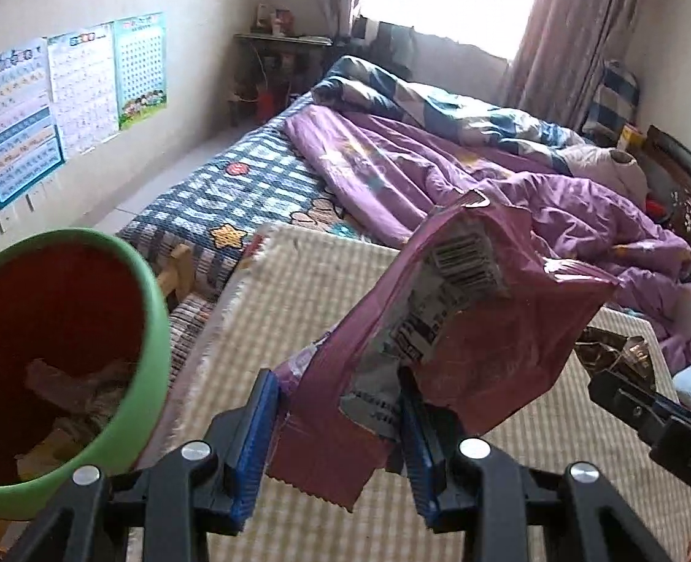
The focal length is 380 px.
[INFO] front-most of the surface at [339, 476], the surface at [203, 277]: the surface at [339, 476]
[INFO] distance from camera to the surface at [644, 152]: 166.7 cm
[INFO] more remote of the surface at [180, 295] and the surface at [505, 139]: the surface at [505, 139]
